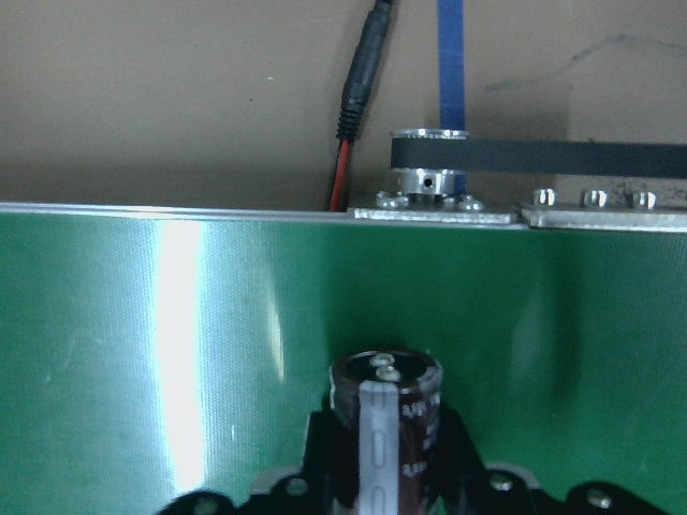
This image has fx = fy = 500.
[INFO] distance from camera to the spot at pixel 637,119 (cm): 22
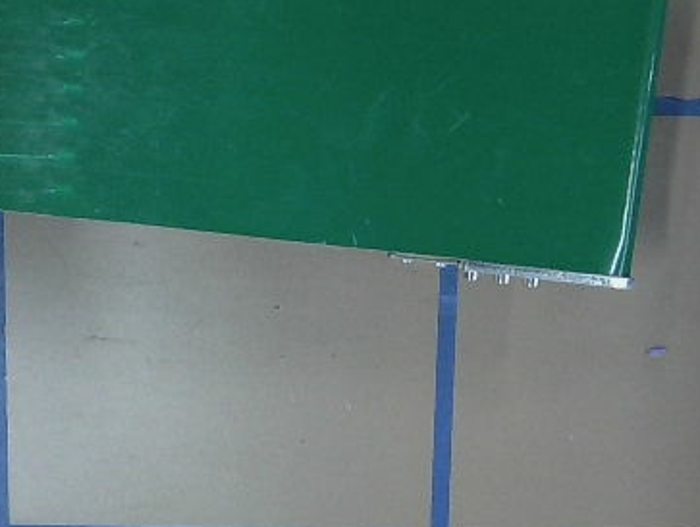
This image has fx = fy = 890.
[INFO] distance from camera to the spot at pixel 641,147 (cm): 41
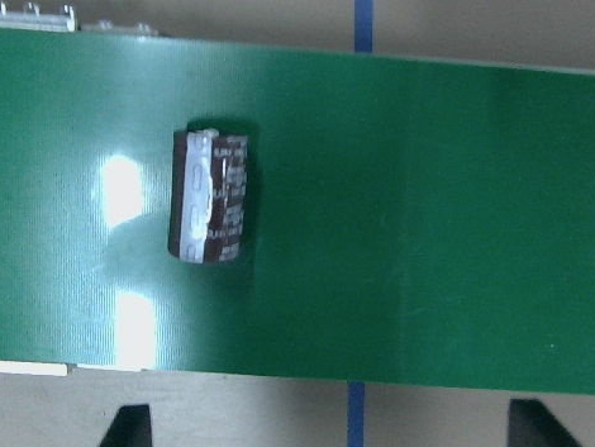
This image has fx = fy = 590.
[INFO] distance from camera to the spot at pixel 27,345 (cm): 27
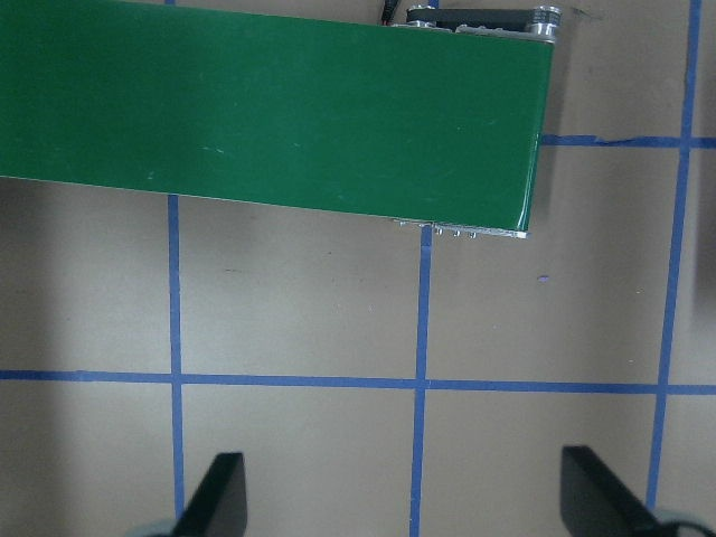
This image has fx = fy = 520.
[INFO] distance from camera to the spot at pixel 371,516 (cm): 54
